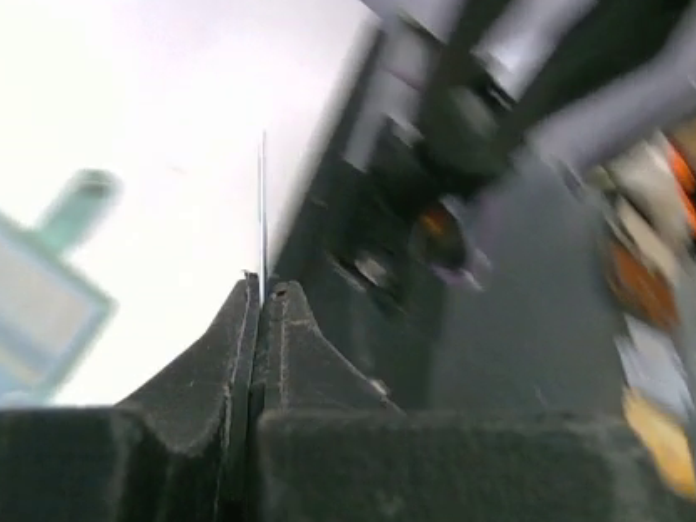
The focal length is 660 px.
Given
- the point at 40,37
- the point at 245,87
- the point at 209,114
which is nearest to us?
the point at 40,37

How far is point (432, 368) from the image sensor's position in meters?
0.524

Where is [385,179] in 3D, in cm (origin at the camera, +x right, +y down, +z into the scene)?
(3.2, -7.1, 56.6)

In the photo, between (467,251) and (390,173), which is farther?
(467,251)

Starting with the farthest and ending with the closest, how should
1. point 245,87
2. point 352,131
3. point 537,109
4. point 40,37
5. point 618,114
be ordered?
point 618,114 → point 352,131 → point 245,87 → point 40,37 → point 537,109

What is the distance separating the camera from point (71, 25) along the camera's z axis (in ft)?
1.441

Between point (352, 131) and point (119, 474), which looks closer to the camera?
point (119, 474)

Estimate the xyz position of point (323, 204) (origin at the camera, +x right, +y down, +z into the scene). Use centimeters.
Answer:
(-2.0, -4.6, 53.0)

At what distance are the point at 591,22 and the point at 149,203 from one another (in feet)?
1.000

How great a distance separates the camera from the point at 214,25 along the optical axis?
544mm

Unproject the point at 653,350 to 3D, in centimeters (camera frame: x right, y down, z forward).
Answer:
(34.4, 10.0, 76.9)

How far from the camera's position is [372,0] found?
754 millimetres

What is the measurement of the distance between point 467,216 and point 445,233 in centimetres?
5.6

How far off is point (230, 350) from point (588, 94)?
0.165m

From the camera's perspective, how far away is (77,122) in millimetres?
407

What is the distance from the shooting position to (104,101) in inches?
16.90

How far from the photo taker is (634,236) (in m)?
0.852

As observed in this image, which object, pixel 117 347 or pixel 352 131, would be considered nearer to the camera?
pixel 117 347

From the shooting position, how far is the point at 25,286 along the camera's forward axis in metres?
0.334

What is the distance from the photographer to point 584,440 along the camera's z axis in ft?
0.113

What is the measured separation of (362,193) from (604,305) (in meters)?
0.356

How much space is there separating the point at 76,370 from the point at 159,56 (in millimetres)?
259

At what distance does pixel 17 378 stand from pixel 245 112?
0.282 meters
